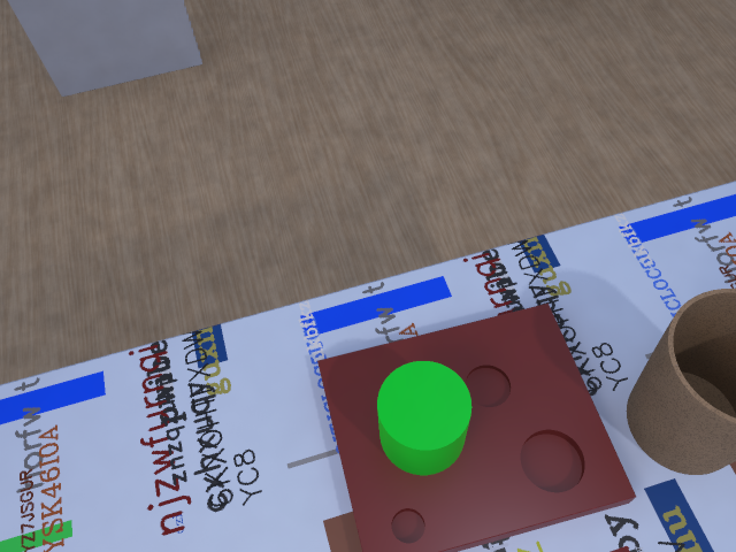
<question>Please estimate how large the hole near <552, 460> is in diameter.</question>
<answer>about 38 millimetres</answer>
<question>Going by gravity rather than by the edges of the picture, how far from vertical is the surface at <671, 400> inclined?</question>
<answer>about 3 deg</answer>
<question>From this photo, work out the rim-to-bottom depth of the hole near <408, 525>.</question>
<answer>about 7 millimetres</answer>
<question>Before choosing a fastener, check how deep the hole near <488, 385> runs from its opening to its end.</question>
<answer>about 5 millimetres</answer>
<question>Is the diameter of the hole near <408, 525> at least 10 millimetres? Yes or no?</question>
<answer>yes</answer>
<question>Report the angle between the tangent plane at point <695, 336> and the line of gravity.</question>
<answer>about 3 deg</answer>
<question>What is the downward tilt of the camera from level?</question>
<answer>about 58 deg</answer>
